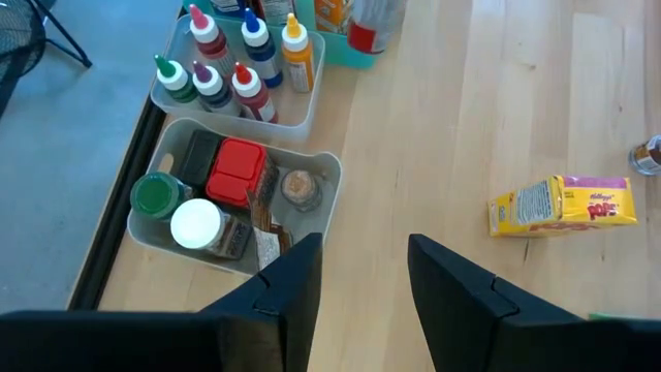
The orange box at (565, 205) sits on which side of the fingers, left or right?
right
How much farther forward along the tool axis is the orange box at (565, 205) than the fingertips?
approximately 16.2 centimeters
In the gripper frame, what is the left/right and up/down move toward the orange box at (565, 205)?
right by 18.5 centimeters, down by 5.2 centimeters
